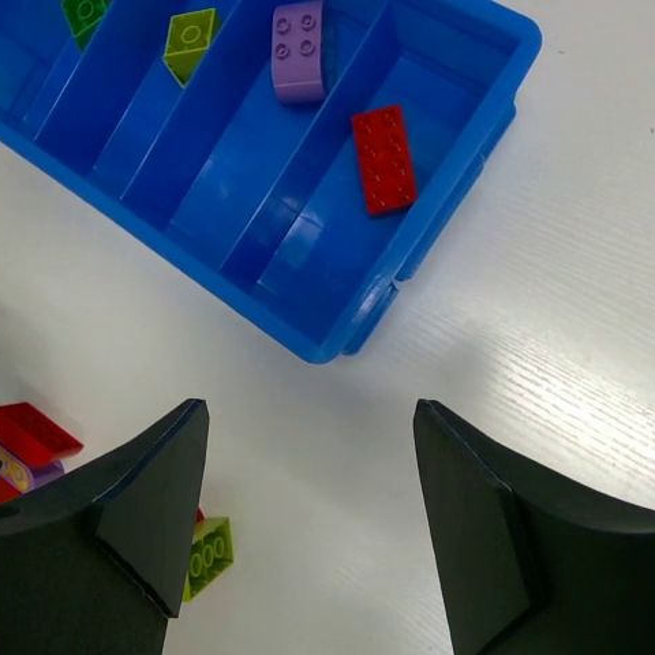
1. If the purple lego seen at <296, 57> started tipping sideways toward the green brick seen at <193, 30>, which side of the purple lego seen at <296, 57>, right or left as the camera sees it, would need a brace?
left
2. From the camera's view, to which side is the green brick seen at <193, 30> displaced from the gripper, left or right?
left
